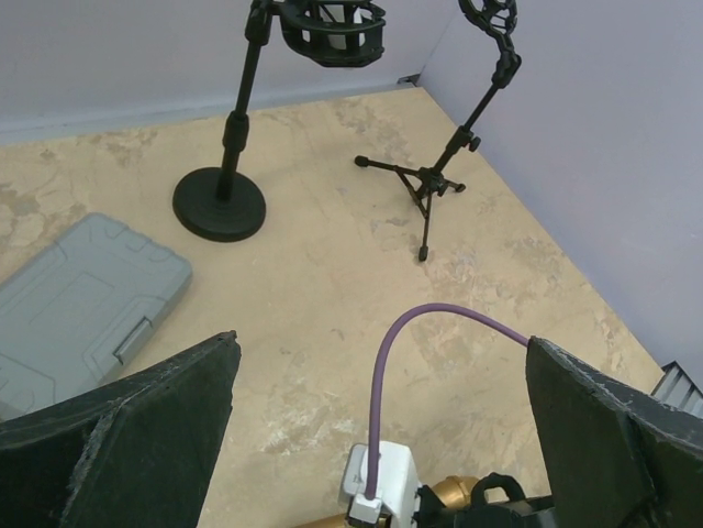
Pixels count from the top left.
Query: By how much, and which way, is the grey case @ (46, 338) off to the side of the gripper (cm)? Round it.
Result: 29 left
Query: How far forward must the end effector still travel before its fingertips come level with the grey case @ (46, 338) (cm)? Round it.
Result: 14
